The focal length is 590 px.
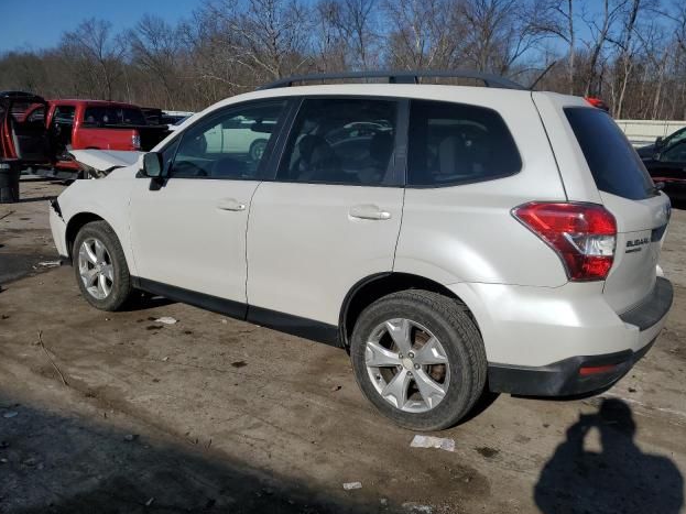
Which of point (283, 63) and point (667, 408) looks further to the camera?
point (283, 63)

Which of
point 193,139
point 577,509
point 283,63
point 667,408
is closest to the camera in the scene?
point 577,509

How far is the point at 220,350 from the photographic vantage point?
4436mm

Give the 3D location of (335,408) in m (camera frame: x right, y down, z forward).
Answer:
(-0.05, 0.93, 3.60)

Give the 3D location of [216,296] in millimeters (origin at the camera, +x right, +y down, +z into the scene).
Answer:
(-892, 279, 4172)

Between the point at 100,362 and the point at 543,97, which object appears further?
the point at 100,362

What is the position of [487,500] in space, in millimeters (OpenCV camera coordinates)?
(677, 1142, 2776)

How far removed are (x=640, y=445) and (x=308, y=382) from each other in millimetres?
2004

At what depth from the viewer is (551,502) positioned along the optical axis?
9.06 ft

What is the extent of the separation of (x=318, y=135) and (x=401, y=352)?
1.45m

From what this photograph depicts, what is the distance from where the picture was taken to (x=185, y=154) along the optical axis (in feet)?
14.5

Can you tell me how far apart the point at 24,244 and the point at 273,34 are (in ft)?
51.6

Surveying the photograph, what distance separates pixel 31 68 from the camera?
5054 cm

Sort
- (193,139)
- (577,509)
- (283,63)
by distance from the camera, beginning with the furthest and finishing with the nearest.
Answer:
(283,63)
(193,139)
(577,509)

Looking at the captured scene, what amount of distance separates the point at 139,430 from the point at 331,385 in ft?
4.07

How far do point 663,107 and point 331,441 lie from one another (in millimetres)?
39111

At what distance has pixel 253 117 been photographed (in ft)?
13.5

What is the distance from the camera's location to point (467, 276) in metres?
2.98

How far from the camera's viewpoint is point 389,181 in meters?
3.31

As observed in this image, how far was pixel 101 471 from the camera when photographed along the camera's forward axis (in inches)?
114

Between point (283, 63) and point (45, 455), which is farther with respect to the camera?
point (283, 63)

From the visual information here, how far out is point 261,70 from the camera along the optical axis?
2244 cm

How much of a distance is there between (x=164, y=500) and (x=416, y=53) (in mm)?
26149
